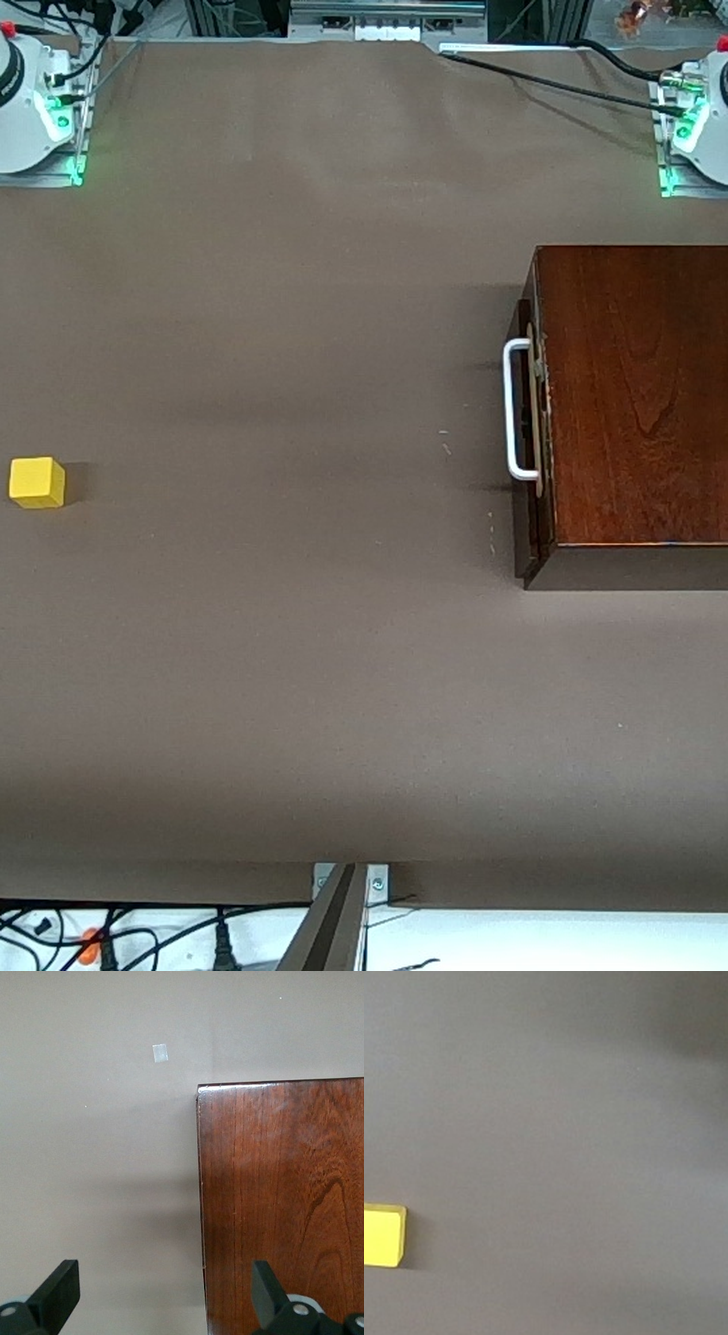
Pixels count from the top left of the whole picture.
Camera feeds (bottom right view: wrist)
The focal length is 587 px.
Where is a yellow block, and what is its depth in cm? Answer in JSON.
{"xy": [377, 1236], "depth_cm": 51.3}
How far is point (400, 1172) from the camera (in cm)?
55.6
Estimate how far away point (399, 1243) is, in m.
0.517
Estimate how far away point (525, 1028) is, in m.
0.531
